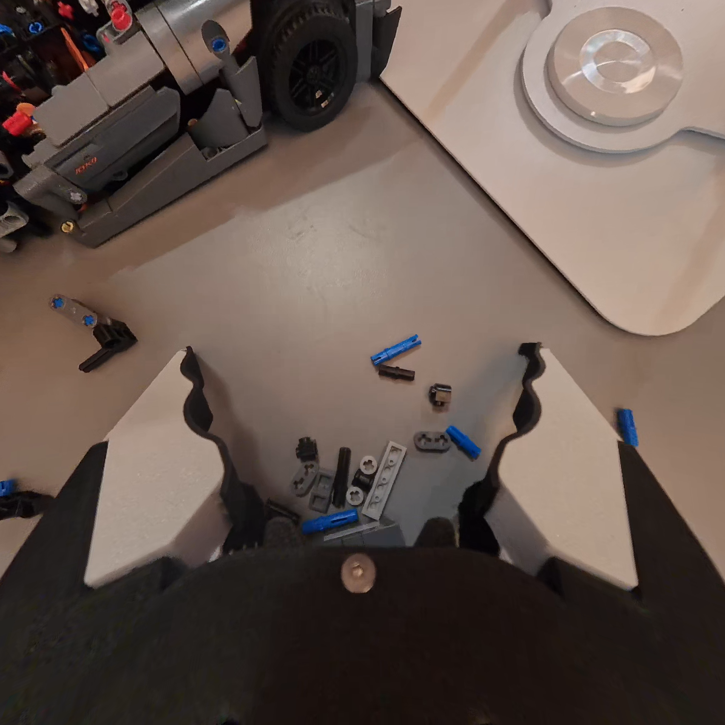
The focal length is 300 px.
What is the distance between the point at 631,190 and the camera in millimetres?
147

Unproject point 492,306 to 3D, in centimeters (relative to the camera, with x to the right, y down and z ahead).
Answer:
(6.1, -2.7, 14.3)

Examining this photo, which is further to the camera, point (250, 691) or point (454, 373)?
point (454, 373)

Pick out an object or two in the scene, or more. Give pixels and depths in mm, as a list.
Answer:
- car model [157, 106]: 114 mm

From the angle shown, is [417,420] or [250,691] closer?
[250,691]

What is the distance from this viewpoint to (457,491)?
0.436ft

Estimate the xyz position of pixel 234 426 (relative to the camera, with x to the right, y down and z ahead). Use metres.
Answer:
(-0.058, 0.029, 0.138)

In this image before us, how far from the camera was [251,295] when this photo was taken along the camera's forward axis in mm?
146

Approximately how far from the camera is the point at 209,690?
0.038m

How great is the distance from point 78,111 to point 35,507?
15.5cm

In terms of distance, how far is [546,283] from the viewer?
0.144 metres

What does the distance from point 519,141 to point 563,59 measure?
40 millimetres

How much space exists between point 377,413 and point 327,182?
117 millimetres

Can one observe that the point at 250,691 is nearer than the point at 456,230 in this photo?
Yes

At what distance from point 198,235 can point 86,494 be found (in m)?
0.126

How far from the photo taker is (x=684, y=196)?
0.146 metres

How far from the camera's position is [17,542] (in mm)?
132

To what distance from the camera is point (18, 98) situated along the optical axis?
125 millimetres
